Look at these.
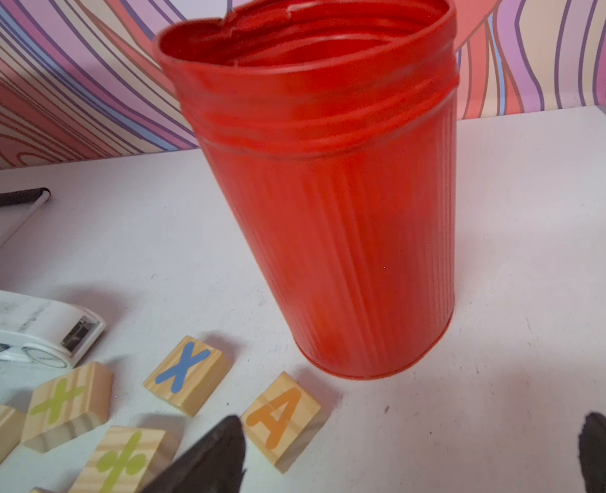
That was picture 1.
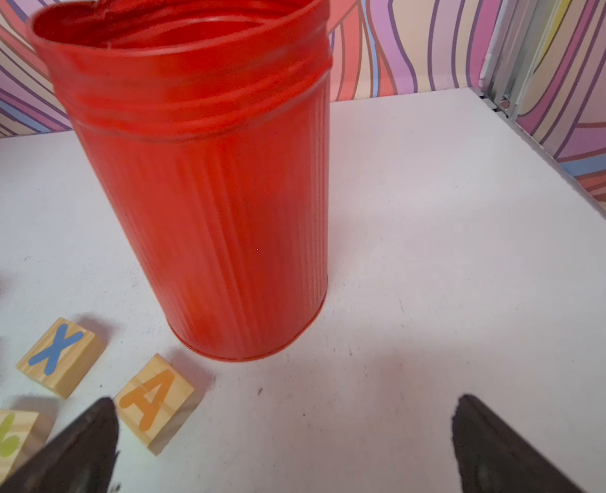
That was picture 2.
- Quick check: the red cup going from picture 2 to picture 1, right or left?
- right
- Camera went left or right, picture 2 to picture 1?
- left
